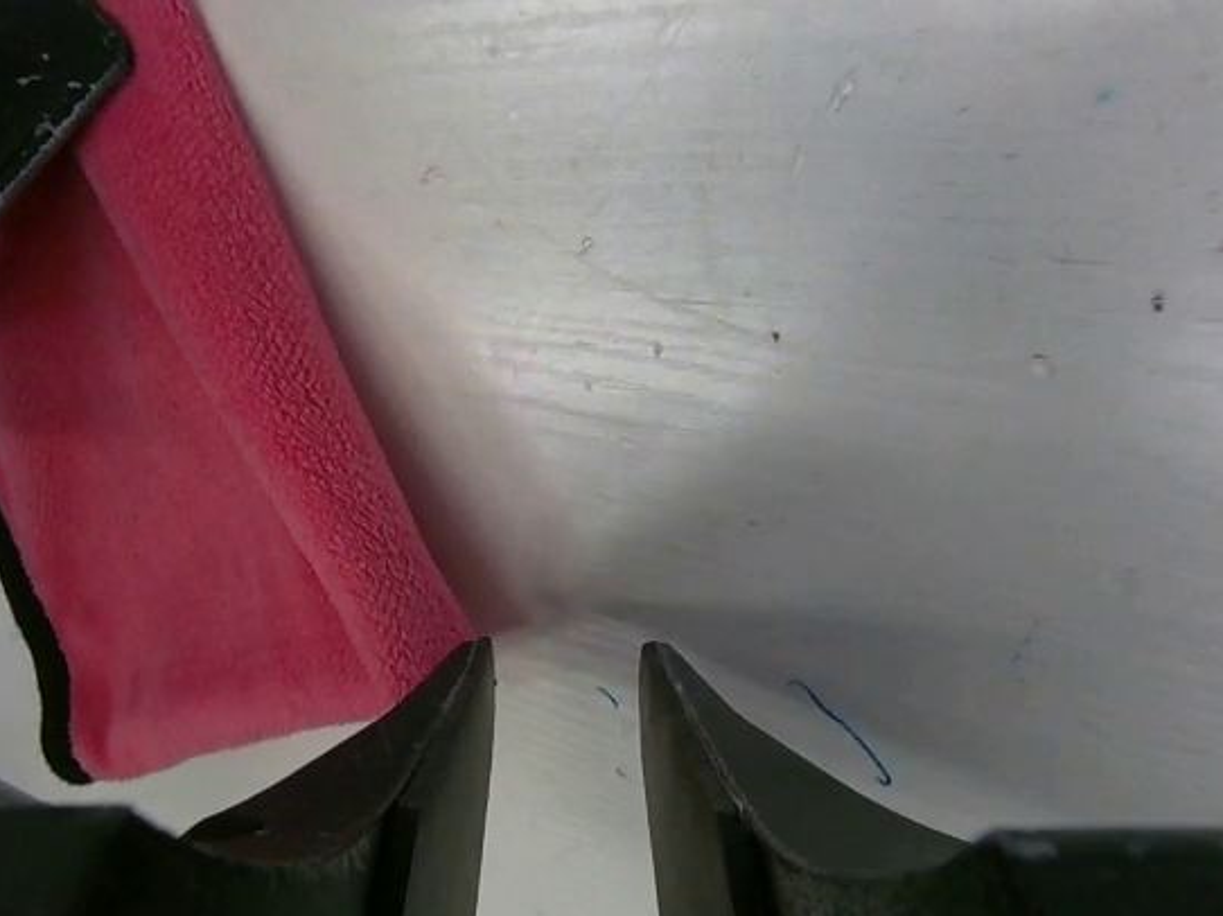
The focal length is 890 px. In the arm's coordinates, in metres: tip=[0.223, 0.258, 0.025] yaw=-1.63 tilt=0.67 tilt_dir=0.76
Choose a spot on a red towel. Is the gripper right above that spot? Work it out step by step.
Red towel: pixel (127, 355)
Where the gripper would land: (615, 616)
Gap right in the image ≈ -0.105 m
Gap up in the image ≈ 0.040 m
Image right, in the arm's axes = (cos(yaw), sin(yaw)) = (cos(-1.63), sin(-1.63)) = (-0.059, -0.998)
Image up, in the arm's axes = (-sin(yaw), cos(yaw)) = (0.998, -0.059)
Move = gap right × image right + gap up × image up = -0.105 × (-0.059, -0.998) + 0.040 × (0.998, -0.059) = (0.046, 0.102) m
New position = tip + move = (0.223, 0.258) + (0.046, 0.102) = (0.269, 0.360) m
Distance to move = √(0.046² + 0.102²) = 0.112 m
Lined up (within 0.02 m)? 0.112 ≥ 0.02, so no
